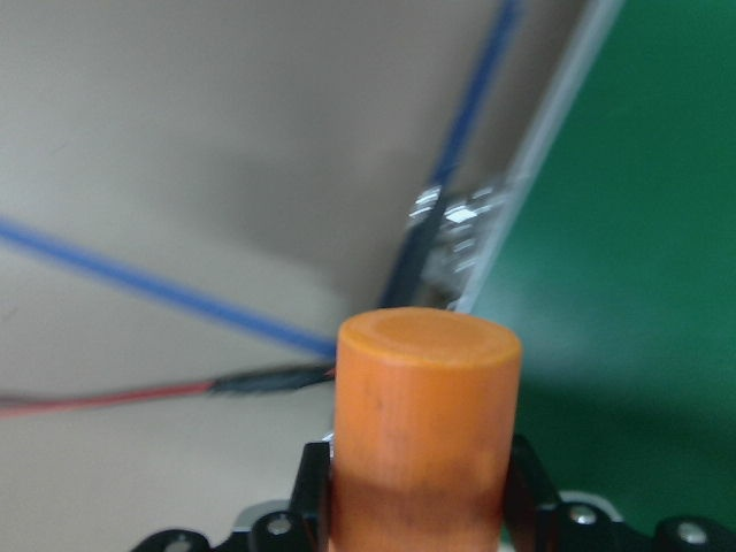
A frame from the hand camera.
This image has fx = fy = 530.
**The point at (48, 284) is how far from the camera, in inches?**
Roughly 10.4 inches from the viewpoint.

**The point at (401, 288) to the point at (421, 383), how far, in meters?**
roughly 0.150 meters

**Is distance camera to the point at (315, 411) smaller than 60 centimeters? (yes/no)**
yes

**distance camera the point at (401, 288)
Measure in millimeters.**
Maybe 266 millimeters.

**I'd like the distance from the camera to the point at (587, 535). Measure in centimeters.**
Roughly 10.2 centimeters.

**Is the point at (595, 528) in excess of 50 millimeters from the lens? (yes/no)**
yes

